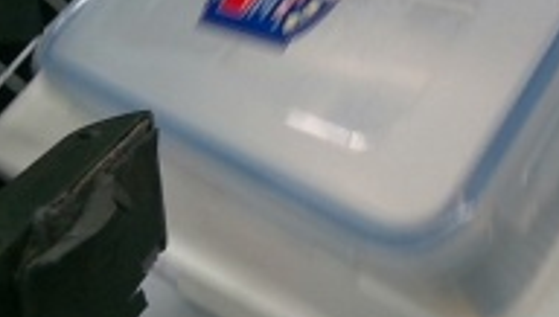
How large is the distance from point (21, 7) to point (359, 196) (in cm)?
19.2

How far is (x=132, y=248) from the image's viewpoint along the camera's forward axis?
0.09 metres

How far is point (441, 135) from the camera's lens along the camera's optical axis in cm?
14.6

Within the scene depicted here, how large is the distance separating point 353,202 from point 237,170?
0.04m

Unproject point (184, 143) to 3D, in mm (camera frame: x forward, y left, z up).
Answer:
(187, 26, 5)

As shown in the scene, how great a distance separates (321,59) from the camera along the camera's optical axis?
176 millimetres

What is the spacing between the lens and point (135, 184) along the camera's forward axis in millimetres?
90

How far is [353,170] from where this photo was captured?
0.500ft

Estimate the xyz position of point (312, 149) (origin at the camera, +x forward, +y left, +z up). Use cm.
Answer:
(16.1, -0.9, 0.2)

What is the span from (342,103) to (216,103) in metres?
0.04

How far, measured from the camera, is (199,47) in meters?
0.21

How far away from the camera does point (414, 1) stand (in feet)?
0.56

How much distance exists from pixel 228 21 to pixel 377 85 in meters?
0.07

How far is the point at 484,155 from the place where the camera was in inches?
5.43

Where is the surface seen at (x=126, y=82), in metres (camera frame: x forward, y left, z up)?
(0.215, 0.049, 0.025)

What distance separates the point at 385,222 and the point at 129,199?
0.227 ft

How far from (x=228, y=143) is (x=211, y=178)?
0.45 inches

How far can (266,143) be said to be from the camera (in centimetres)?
17.0
